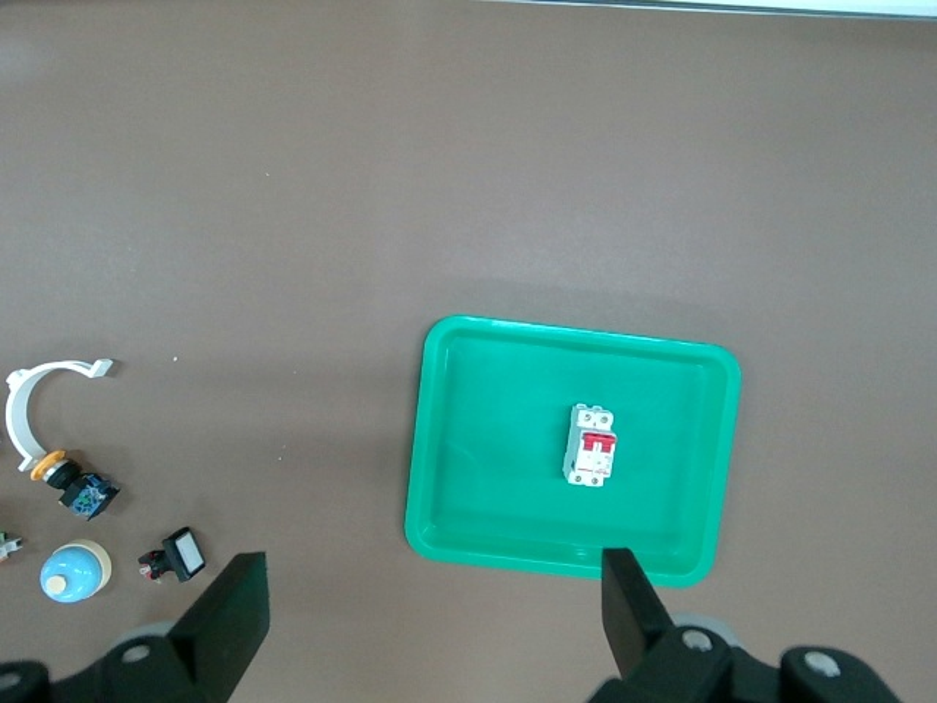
The physical width of the green tray comes out to 334 mm.
The depth of the green tray is 631 mm.
